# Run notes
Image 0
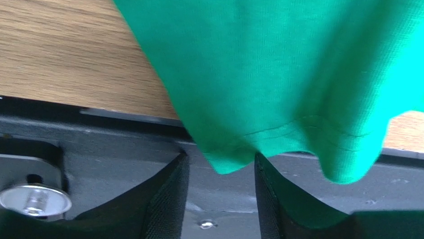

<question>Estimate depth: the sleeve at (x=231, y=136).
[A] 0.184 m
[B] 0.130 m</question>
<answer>B</answer>
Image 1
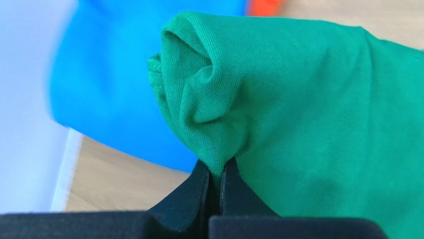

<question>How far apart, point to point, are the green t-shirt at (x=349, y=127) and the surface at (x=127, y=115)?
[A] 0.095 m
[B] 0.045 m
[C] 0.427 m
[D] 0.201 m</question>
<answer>D</answer>
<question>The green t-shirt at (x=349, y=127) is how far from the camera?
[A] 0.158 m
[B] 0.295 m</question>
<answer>A</answer>
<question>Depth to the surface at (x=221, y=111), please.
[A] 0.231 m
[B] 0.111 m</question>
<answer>B</answer>
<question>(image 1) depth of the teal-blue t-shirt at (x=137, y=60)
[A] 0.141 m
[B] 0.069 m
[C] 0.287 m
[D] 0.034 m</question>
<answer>C</answer>
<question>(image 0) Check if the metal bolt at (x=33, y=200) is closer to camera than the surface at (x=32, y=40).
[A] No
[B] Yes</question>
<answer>A</answer>
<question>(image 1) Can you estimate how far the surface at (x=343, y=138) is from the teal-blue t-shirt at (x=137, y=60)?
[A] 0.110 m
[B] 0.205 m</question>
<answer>B</answer>
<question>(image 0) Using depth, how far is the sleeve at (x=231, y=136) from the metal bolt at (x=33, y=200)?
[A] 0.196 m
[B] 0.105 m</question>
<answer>B</answer>
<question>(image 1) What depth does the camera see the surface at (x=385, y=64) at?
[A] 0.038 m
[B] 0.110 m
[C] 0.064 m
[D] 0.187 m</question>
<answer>D</answer>
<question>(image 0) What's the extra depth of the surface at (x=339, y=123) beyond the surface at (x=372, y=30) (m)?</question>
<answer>0.020 m</answer>
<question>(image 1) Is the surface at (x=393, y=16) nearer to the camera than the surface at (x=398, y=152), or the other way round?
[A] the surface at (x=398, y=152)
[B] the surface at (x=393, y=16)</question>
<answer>A</answer>
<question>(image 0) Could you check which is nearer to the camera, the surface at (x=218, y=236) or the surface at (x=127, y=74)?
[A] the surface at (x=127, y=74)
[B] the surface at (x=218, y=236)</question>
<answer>A</answer>
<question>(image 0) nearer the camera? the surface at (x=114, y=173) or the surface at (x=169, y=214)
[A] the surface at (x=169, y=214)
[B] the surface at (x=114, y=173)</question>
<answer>A</answer>
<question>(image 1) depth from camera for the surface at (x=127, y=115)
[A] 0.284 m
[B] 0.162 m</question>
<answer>A</answer>
